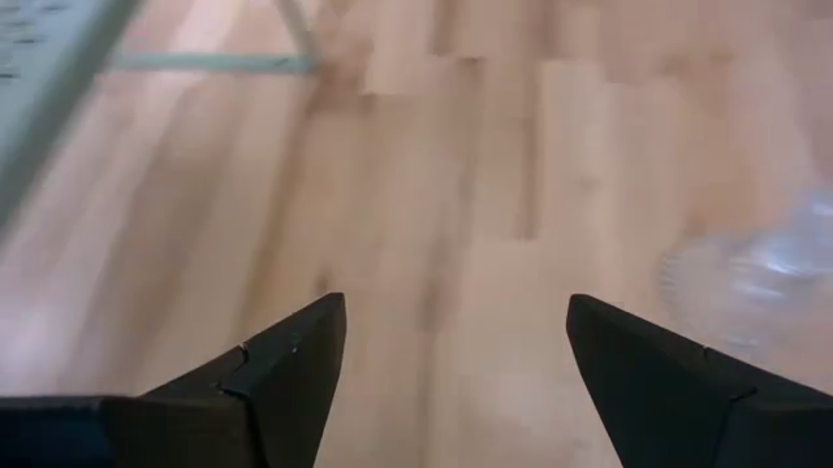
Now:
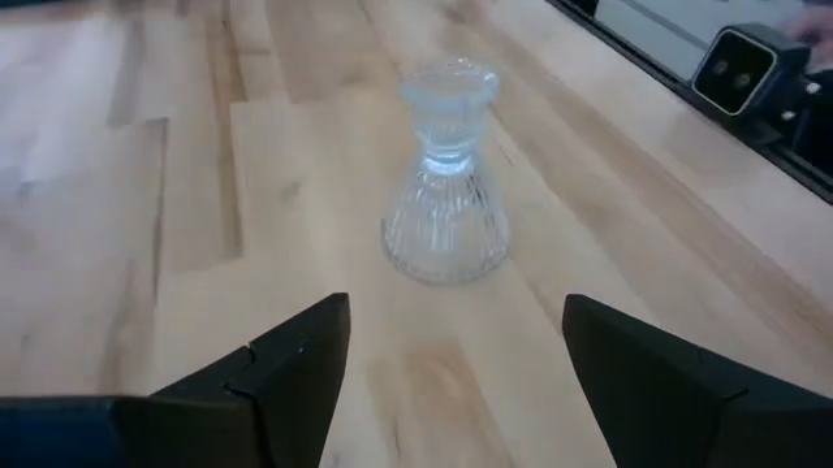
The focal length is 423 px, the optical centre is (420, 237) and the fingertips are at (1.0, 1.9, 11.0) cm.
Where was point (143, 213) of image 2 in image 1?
[457, 162]
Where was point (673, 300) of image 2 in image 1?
out of view
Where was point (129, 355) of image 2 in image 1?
[442, 295]
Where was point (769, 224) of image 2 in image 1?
out of view
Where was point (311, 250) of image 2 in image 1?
[594, 255]
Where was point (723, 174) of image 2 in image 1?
out of view
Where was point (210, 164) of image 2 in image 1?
[516, 125]
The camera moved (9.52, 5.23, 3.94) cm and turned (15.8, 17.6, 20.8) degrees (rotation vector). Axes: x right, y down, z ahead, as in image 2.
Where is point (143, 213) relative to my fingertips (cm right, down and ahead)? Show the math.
In image 1: (457, 162)
Lens distortion: small
Corrected for the turn = (457, 162) rotated by (-15.8, -17.6, -20.8) degrees = (319, 293)
Disparity in x = 319 - 143 = 176 px
Pixels from centre = 319 - 420 = -101 px
Depth = (focal length * move right - pixels from centre * move ahead) / disparity = (423 * 9.52 - (-101) * 3.94) / 176 = (4026.96 - (-397.94)) / 176 = 4424.9 / 176 = 25.1 cm
Right of the camera: about -16.6 cm
Down from the camera: about -1.4 cm
From the fingertips = (right, down, depth) - fingertips = (-16.6, -1.4, 25.1) - (1.0, 1.9, 11.0) = (-17.6, -3.3, 14.1) cm
Is that point where the fingertips would close? no
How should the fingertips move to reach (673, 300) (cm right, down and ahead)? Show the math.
In image 1: out of view, so can't triangulate
Estimated depth: about 20.2 cm
Right of the camera = (x - centre x) * depth / focal length = (673 - 420) * 20.2 / 423 = 12.1 cm
Down from the camera = (y - centre y) * depth / focal length = (300 - 237) * 20.2 / 423 = 3.0 cm
From the fingertips = (right, down, depth) - fingertips = (12.1, 3.0, 20.2) - (1.0, 1.9, 11.0) = (11.1, 1.1, 9.2) cm
Is that point where the fingertips would close? no
